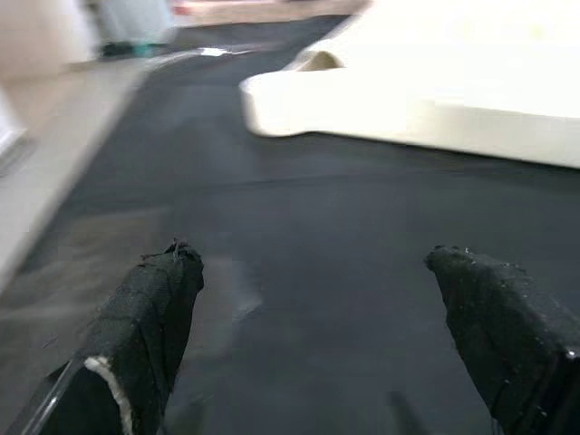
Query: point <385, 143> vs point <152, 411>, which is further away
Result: point <385, 143>
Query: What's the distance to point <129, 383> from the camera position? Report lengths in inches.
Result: 2.5
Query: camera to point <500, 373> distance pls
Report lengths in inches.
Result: 2.9
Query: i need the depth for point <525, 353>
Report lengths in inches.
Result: 2.6
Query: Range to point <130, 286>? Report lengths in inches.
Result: 2.9
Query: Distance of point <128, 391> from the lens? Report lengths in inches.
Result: 2.5
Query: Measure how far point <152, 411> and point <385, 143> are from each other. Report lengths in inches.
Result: 10.8
